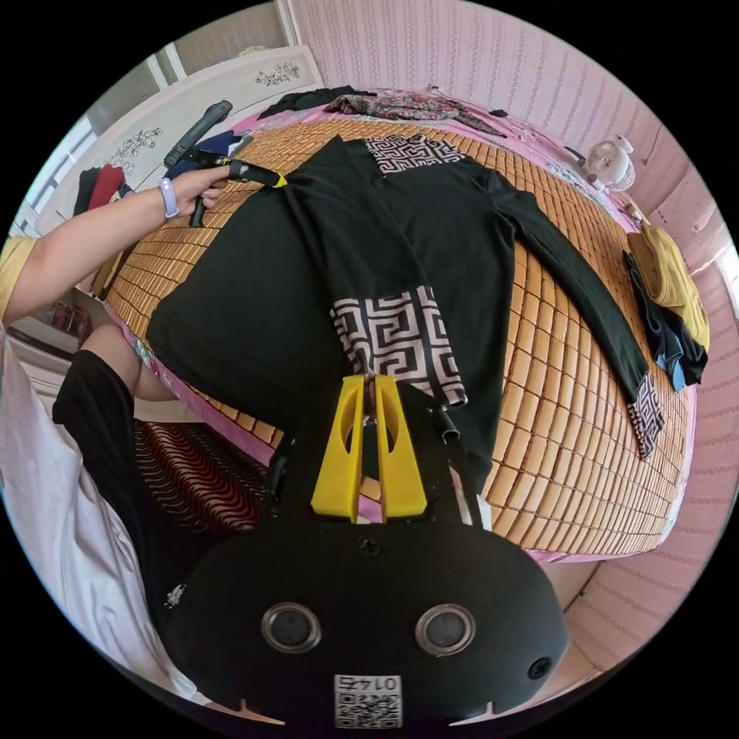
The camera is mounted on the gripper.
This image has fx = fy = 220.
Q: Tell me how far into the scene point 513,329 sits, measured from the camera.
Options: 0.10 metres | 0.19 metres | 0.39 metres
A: 0.19 metres
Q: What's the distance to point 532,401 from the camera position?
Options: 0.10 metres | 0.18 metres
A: 0.18 metres
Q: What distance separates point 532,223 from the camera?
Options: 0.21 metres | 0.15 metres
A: 0.21 metres
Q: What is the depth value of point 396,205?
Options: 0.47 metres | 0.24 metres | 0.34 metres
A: 0.24 metres
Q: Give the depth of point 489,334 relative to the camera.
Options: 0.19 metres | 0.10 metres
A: 0.19 metres
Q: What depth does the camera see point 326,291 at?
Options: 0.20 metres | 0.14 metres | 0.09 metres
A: 0.20 metres
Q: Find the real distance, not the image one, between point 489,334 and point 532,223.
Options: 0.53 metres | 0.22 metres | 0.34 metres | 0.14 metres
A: 0.22 metres
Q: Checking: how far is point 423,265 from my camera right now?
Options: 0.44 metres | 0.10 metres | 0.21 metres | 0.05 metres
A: 0.21 metres
